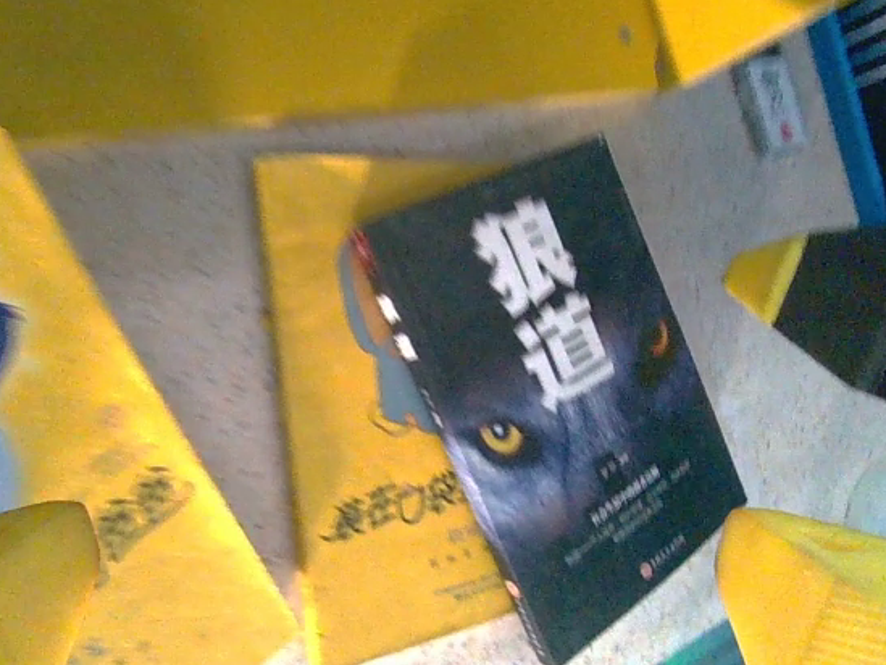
Prompt: Sorting detections by x descending, would the yellow cartoon cover seen at (16, 394) come after or before an object sitting exactly at the image centre?
A: before B: after
Response: B

Prompt: If you had to point to where the yellow cartoon cover seen at (16, 394) isn't, would you point right or left of centre?
A: left B: right
Response: B

